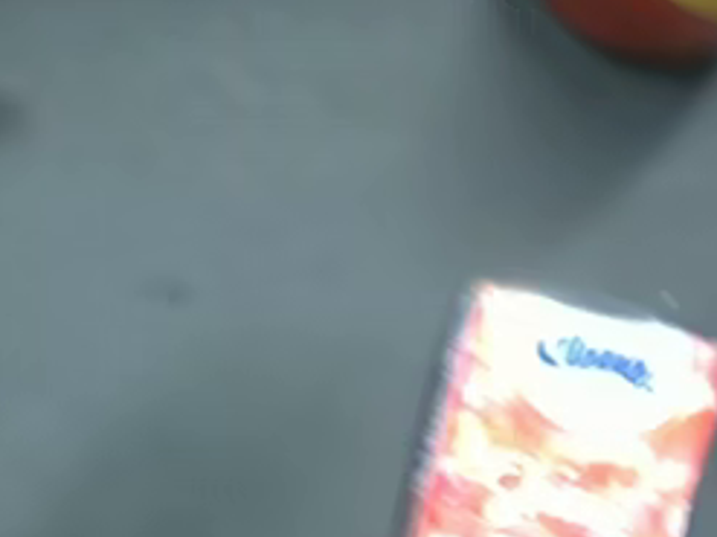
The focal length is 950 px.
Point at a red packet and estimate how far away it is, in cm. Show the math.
Pixel: (576, 419)
Opposite edges: (432, 447), (689, 507)
Size in pixels = √((689 − 432)² + (507 − 447)²) = 264 px
Real size ≈ 5.5 cm
Distance from the camera = focal length × real size ÷ size in pixels = 950 × 5.5 ÷ 264 = 19.8 cm
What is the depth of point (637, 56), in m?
0.20
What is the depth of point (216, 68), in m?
0.20
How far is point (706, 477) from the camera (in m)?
0.22
